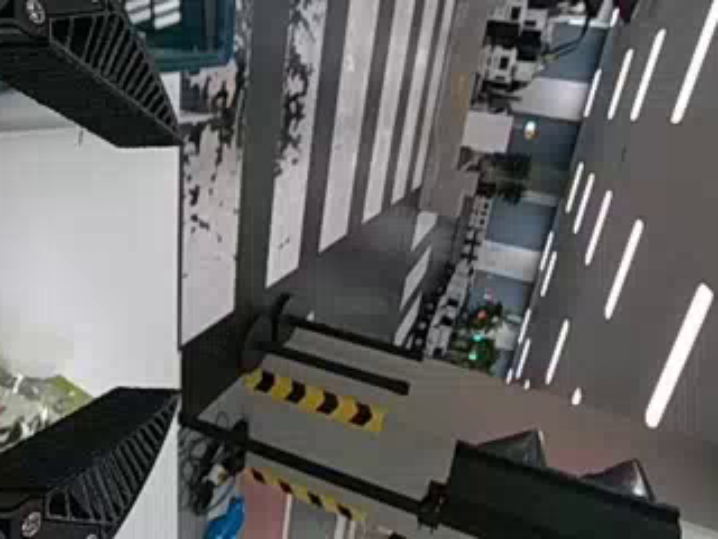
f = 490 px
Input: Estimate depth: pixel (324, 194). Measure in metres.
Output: 3.168 metres
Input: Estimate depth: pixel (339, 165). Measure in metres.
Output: 3.308 metres
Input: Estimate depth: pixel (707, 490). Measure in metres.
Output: 2.354 metres
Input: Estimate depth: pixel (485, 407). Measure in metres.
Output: 2.767 metres
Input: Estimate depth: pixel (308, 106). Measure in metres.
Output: 2.626 metres
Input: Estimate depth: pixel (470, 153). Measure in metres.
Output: 9.033 metres
